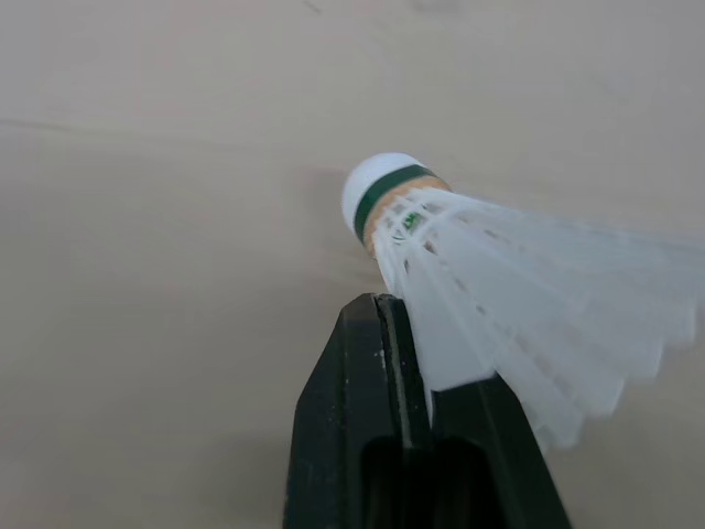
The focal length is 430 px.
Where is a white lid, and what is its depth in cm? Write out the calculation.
Location: (382, 164)
Edges: (343, 210), (402, 154)
Size in the image = √((402 − 343)² + (210 − 154)²) = 81 px
True size ≈ 2.3 cm
Depth = focal length × true size ÷ size in the image = 430 × 2.3 ÷ 81 = 12.2 cm
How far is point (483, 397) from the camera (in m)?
0.061
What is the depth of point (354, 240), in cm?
12.4
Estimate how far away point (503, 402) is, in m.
0.060
